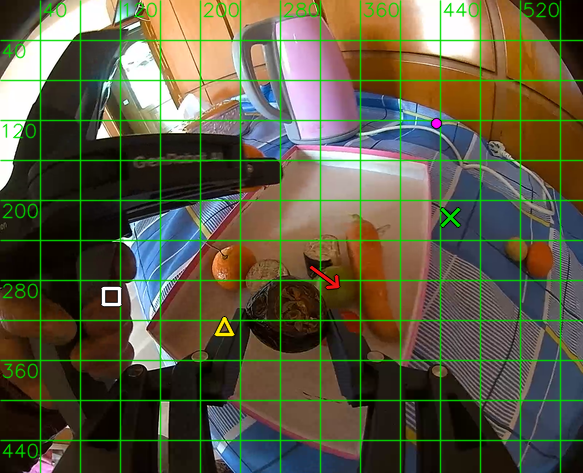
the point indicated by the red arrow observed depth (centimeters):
14.6
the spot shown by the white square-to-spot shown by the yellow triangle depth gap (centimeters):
10.2
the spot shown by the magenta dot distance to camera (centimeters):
30.5
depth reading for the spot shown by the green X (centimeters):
19.2
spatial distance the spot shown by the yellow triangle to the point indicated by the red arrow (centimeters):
9.8
